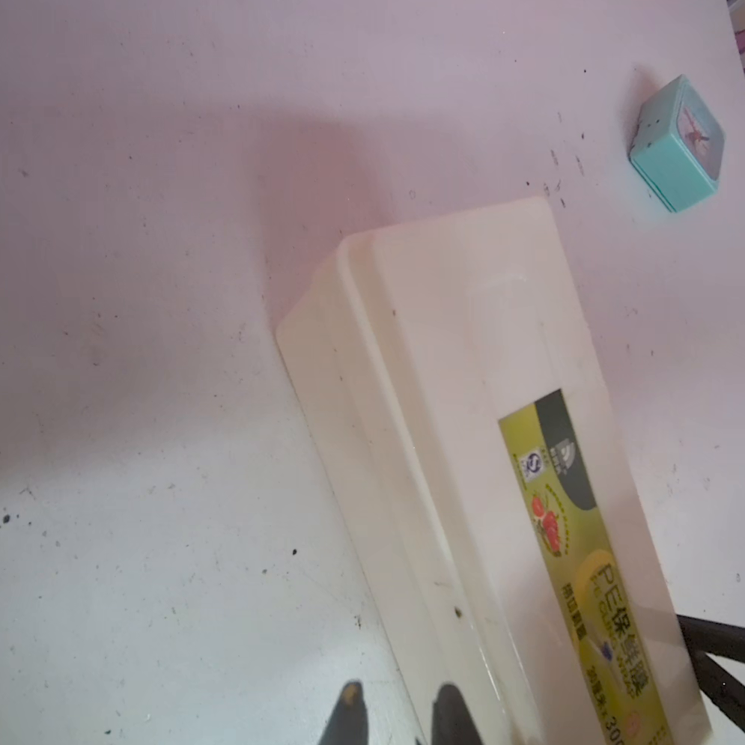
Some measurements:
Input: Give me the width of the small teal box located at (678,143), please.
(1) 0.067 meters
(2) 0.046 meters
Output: 1
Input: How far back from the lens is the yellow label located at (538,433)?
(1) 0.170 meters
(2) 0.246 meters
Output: 1
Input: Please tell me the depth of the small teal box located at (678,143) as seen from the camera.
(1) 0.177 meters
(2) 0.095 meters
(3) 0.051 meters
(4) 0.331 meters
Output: 4
